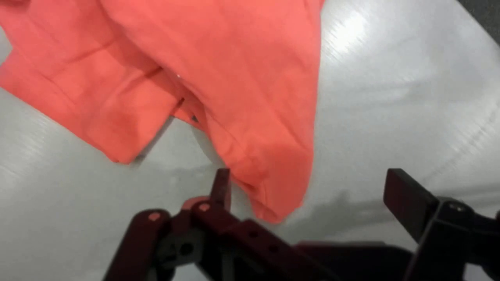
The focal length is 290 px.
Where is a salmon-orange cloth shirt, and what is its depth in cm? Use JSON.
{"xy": [117, 63], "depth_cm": 26.1}
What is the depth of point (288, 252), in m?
0.08
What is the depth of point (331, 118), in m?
0.31
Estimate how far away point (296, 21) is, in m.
0.24
